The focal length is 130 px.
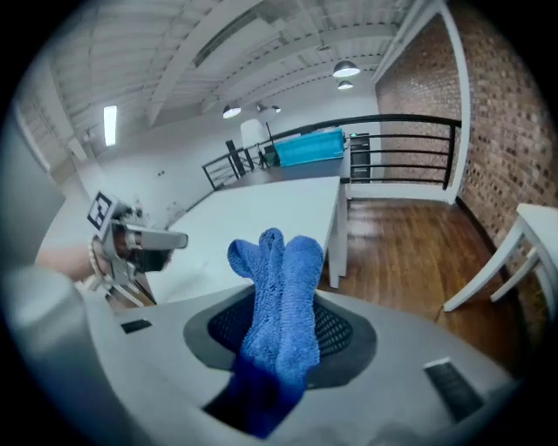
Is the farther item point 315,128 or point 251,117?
point 251,117

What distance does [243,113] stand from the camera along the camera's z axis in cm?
466.0

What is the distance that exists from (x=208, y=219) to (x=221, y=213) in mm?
57

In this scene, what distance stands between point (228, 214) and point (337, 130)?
67.2 centimetres

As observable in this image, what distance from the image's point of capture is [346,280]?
0.852 metres

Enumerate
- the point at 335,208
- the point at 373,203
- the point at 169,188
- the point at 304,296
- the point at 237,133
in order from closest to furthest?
the point at 304,296, the point at 335,208, the point at 373,203, the point at 169,188, the point at 237,133

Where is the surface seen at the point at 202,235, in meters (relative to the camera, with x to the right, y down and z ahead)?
(-0.261, 0.047, 0.401)

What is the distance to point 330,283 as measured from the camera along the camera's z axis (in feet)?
2.778

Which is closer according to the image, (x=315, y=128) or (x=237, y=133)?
(x=315, y=128)

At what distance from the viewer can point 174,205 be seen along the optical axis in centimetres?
330.4

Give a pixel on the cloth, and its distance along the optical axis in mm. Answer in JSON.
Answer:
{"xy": [293, 262], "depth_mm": 88}

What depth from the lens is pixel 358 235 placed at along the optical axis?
1.126 metres

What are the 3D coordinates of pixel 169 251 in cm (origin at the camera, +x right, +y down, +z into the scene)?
(-20.8, 5.6, 20.0)

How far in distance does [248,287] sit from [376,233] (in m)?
1.351

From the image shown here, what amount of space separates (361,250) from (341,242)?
0.447 meters

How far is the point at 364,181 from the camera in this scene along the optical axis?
1525 millimetres

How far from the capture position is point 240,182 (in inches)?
32.82

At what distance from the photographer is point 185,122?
313.5 centimetres
